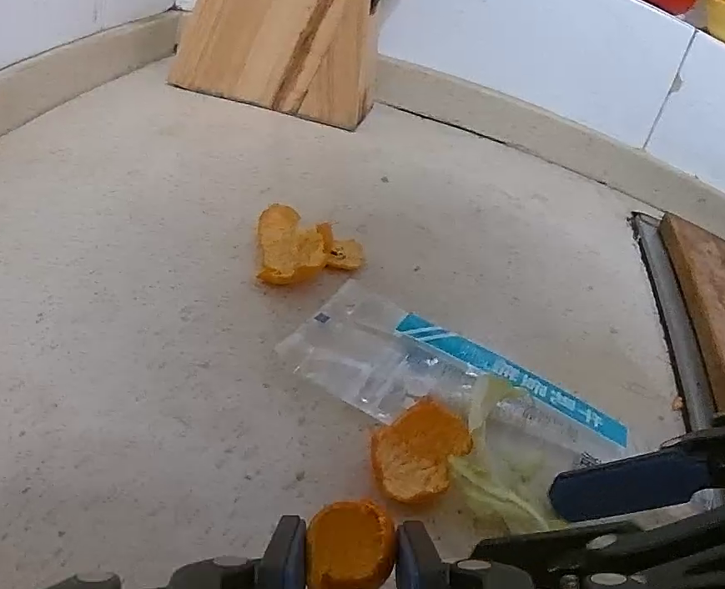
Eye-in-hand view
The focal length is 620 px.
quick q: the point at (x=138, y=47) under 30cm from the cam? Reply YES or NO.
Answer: NO
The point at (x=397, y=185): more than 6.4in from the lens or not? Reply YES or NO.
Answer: YES
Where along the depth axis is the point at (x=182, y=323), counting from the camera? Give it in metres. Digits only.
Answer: 0.241
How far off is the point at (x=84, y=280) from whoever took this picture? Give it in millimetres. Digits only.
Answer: 249
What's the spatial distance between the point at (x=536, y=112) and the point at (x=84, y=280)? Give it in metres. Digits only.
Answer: 0.385
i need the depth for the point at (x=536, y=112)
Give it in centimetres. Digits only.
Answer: 49.2
